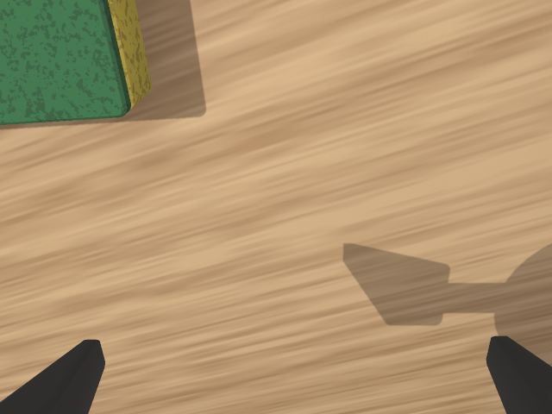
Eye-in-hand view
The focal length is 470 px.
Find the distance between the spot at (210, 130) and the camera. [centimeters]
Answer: 18.1 cm
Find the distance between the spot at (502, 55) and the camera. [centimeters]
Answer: 16.4 cm
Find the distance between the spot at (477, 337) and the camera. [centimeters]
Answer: 22.6 cm
